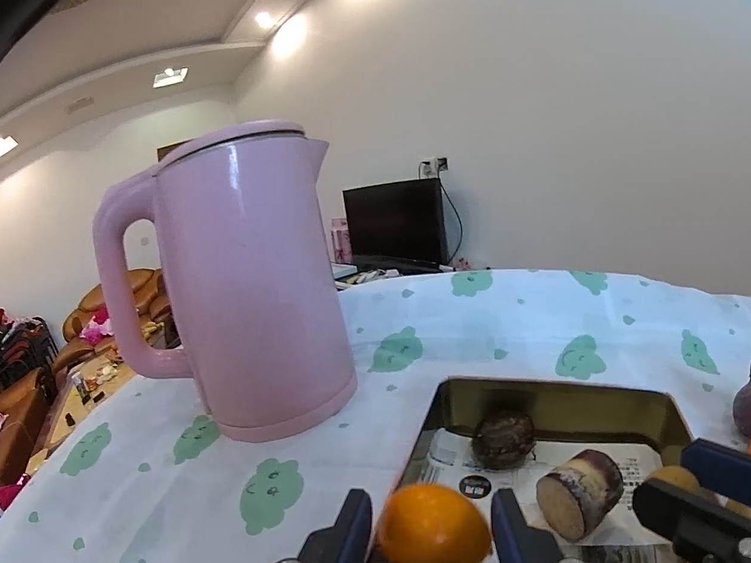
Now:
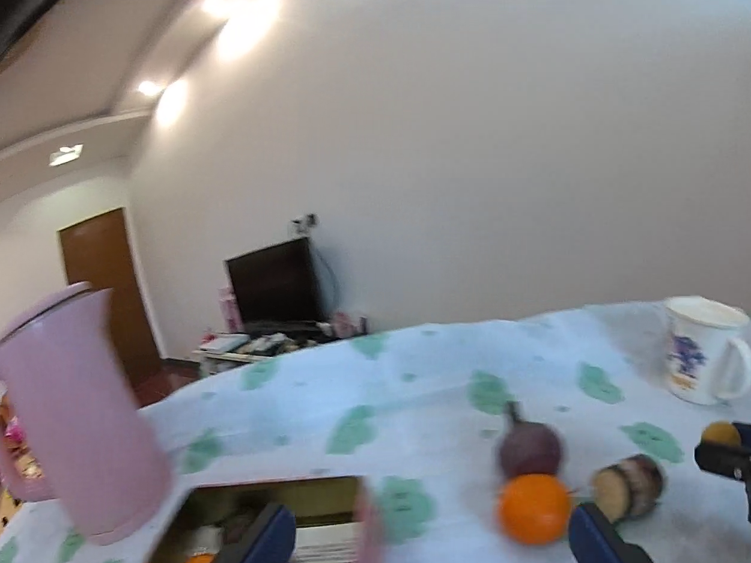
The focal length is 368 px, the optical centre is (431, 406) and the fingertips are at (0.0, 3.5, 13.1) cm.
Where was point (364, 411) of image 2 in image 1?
[590, 342]
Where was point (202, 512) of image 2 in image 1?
[449, 409]
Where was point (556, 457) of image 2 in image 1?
out of view
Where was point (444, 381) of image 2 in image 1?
[658, 332]
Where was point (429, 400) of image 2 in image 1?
[647, 346]
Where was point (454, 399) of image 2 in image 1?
[668, 350]
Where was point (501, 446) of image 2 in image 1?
[741, 396]
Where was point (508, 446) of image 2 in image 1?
out of view
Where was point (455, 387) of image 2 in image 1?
[668, 339]
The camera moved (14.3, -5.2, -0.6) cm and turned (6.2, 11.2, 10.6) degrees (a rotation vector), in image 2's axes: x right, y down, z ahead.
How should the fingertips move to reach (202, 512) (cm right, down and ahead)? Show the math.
Match in image 1: (449, 409)
Lens distortion: too large to triangulate
Depth ≈ 23.5 cm
Right of the camera ≈ -17.5 cm
Down from the camera ≈ 8.1 cm
Offset = (right, down, depth) - fingertips = (-17.5, 8.1, 23.5) - (0.0, 3.5, 13.1) = (-17.5, 4.6, 10.4) cm
If I closed now, would that point be between the fingertips? no
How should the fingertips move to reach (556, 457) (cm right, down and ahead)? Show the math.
Match in image 1: out of view, so can't triangulate
Depth ≈ 23.7 cm
Right of the camera ≈ 8.5 cm
Down from the camera ≈ 3.5 cm
Offset = (right, down, depth) - fingertips = (8.5, 3.5, 23.7) - (0.0, 3.5, 13.1) = (8.5, 0.0, 10.6) cm
If I closed now, would that point be between the fingertips? no
